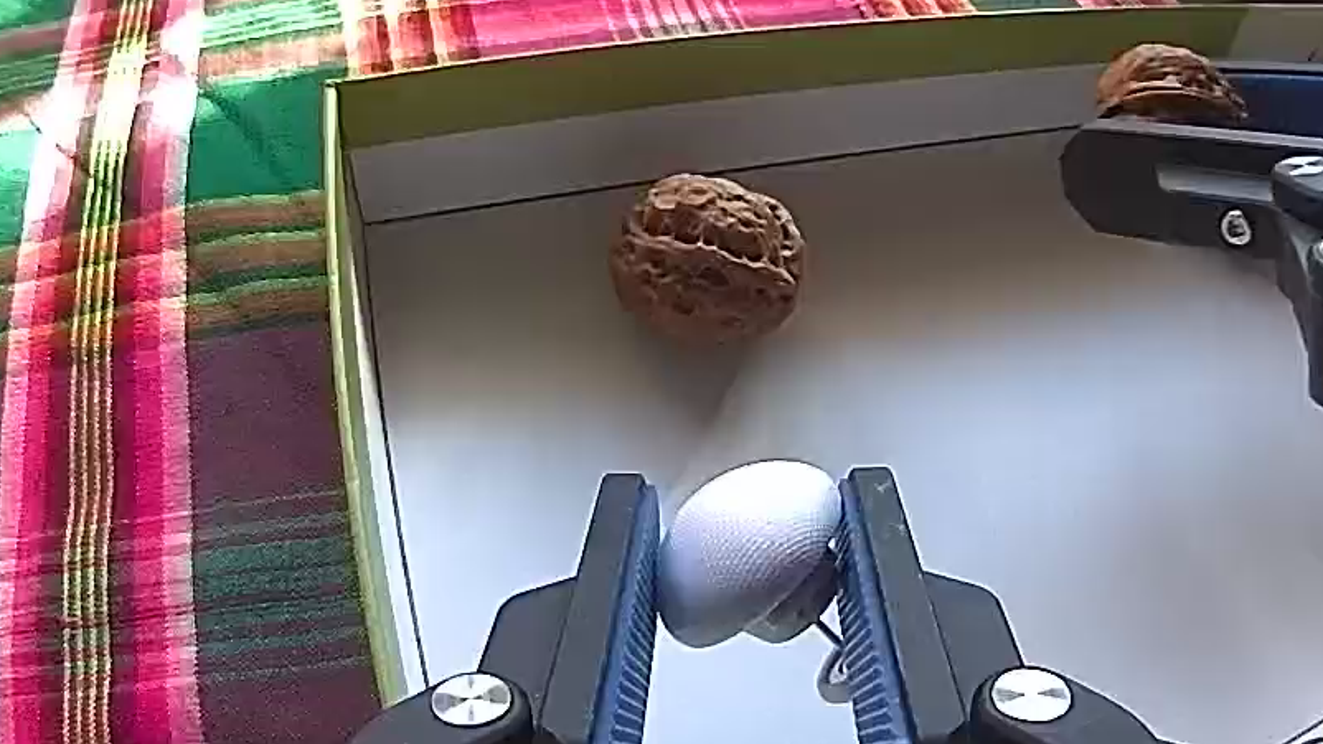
the walnut located at (708, 259) span across: 3 cm.
